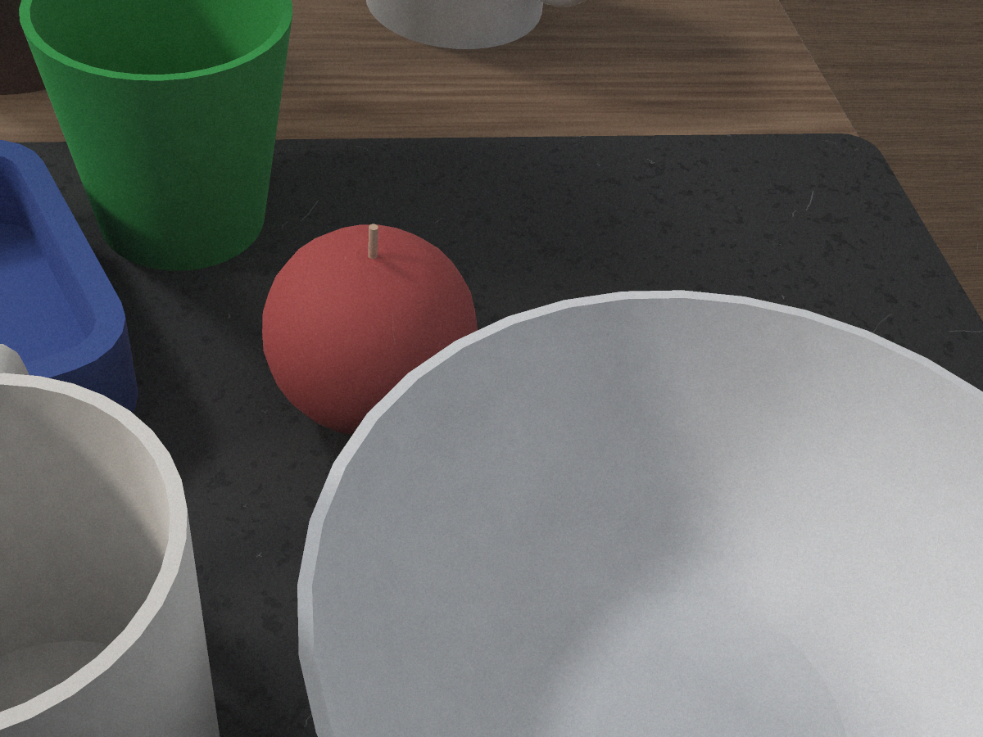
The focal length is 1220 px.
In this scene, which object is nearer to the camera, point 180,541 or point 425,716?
point 180,541

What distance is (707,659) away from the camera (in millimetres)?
315

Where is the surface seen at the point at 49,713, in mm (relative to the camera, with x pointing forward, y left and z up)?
(191, 69, -54)

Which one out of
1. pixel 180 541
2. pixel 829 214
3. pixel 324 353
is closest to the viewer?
pixel 180 541

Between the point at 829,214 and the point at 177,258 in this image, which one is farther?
the point at 829,214

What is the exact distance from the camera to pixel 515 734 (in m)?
0.29

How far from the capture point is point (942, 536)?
316mm

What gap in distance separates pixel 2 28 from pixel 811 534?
1.093ft

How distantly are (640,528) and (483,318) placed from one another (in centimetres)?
10.0

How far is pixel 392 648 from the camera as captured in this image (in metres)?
0.28

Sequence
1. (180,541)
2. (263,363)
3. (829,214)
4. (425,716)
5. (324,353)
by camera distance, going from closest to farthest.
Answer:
1. (180,541)
2. (425,716)
3. (324,353)
4. (263,363)
5. (829,214)

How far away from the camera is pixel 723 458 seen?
1.106ft

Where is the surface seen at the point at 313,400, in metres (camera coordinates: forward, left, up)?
(0.333, 0.049, -0.009)

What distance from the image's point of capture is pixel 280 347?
33.2 cm

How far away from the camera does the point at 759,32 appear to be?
547 mm

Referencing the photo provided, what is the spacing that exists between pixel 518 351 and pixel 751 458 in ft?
0.24

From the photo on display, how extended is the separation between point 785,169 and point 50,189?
10.63 inches

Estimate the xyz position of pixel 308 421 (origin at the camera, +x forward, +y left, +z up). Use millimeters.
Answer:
(364, 55, -16)

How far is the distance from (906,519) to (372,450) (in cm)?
14.4

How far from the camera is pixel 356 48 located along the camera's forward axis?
1.664 feet

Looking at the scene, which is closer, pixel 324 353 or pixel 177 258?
pixel 324 353

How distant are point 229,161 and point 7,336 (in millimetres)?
86

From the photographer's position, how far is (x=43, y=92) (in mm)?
466
